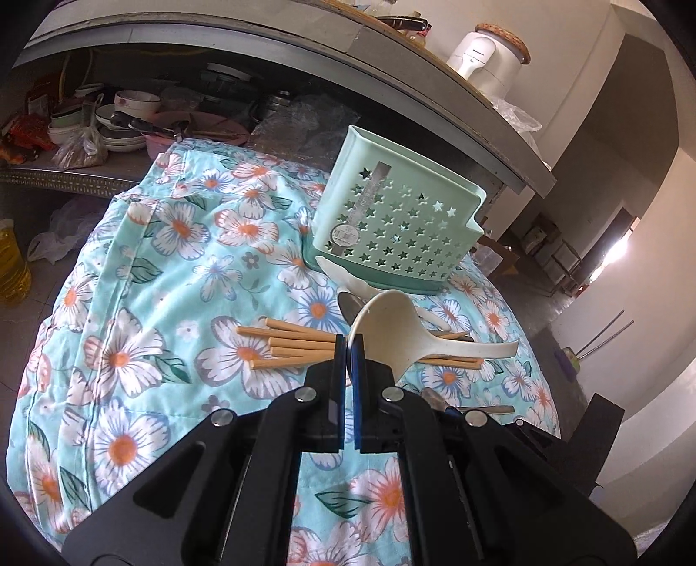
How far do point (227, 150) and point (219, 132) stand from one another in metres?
0.260

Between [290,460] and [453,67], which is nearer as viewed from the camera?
[290,460]

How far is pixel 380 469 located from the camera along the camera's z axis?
0.155 metres

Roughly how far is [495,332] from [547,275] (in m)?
4.233

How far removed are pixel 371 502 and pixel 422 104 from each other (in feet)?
1.777

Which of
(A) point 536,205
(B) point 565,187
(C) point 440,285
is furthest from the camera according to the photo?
(A) point 536,205

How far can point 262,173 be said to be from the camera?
1.055 feet

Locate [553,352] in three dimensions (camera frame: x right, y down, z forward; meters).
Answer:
(1.723, 0.632, 1.702)

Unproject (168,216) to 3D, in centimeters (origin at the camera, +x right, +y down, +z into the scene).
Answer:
(-16.4, -5.5, 19.7)

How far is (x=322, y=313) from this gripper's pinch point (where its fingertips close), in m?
0.103

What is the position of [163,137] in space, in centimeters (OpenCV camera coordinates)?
(-36.8, -27.6, 37.8)

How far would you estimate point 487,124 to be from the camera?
1.282 feet

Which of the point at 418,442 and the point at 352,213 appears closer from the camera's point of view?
the point at 418,442

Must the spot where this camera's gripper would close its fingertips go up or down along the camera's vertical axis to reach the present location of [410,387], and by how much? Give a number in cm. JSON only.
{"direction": "down", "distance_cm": 6.3}

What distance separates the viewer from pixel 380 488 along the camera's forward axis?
5.65 inches

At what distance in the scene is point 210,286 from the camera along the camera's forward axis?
18.5 centimetres

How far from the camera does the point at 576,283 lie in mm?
3139

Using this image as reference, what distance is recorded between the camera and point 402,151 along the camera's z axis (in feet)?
0.819

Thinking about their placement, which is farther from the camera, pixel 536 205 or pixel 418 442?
pixel 536 205

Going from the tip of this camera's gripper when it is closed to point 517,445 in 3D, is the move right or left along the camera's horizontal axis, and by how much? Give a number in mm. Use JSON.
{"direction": "right", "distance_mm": 46}

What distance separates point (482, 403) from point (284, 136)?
23.51 inches

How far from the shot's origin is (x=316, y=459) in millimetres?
144

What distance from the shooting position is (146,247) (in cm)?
17.4

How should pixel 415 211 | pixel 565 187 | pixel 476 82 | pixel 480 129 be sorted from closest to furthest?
pixel 415 211, pixel 480 129, pixel 476 82, pixel 565 187

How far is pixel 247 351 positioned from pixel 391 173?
179 mm

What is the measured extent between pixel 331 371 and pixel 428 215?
0.623ft

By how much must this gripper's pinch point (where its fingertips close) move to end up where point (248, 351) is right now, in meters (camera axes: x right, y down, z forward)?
(-0.072, 0.018, 0.046)
